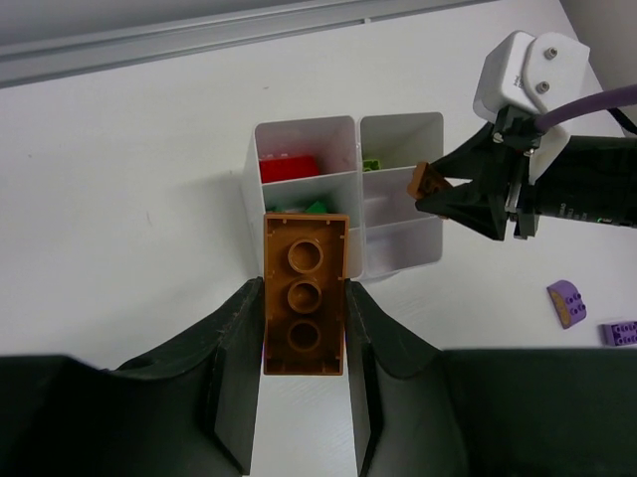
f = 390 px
> Could you figure out which of the spot at 569,241 and the spot at 264,402 is farther away?
the spot at 569,241
> Could you figure out which of the spot at 389,138 and the spot at 72,284 is farther away?
the spot at 389,138
> Could you figure out which of the spot at 275,84 and the spot at 112,117 is farther away?
the spot at 275,84
> I'd like the distance from the camera to the spot at 355,135.
14.3 in
> how far is the spot at 355,135 from the spot at 112,117 in real life
10.5 in
